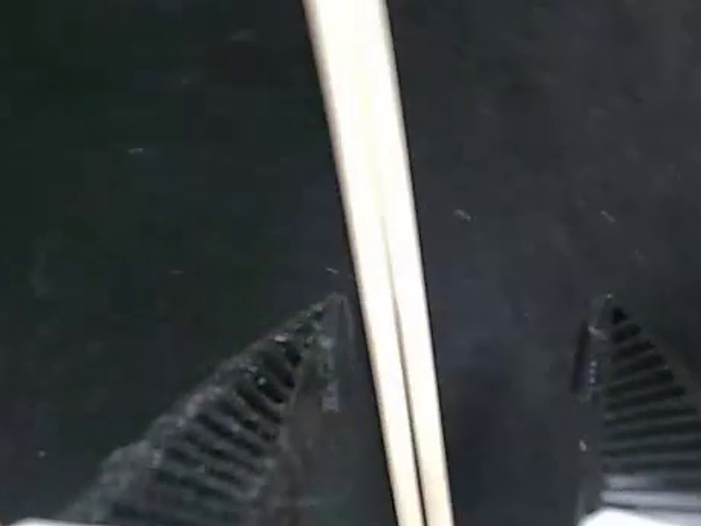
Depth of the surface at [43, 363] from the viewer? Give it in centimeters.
16 centimeters.
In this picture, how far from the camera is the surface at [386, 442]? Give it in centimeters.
16 centimeters.
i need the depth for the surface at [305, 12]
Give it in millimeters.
137 millimeters.
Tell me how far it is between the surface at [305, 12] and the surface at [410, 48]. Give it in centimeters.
2 centimeters.
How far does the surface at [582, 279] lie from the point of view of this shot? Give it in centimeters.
15 centimeters.
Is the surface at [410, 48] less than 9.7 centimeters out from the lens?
No.
